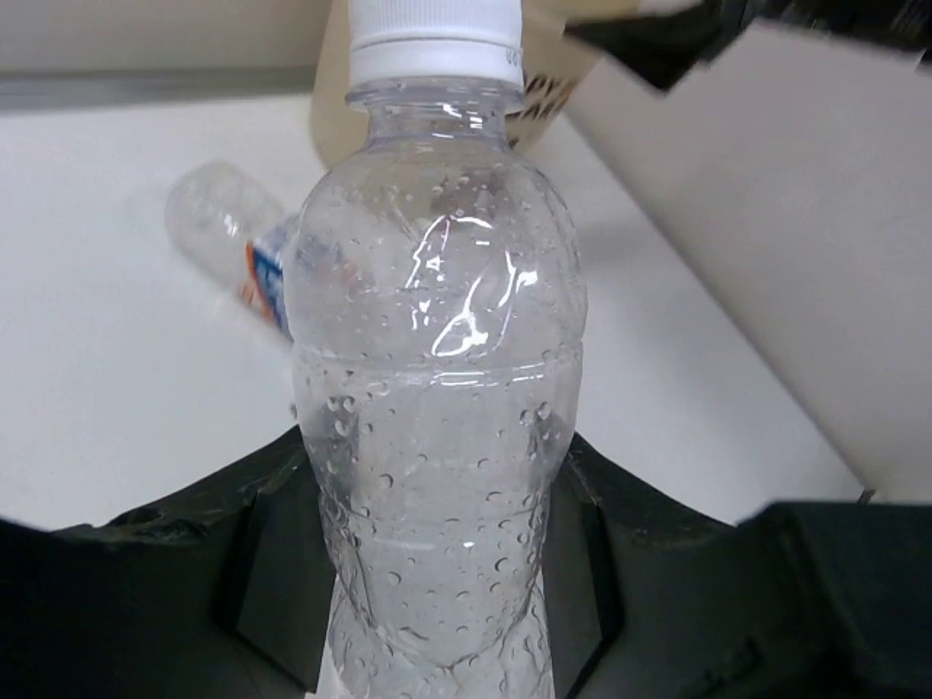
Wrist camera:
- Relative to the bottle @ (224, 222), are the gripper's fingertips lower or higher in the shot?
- lower
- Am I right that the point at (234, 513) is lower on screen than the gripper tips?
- yes
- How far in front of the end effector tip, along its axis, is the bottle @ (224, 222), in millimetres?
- 242 mm
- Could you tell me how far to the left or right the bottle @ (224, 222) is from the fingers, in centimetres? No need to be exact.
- 17 cm left
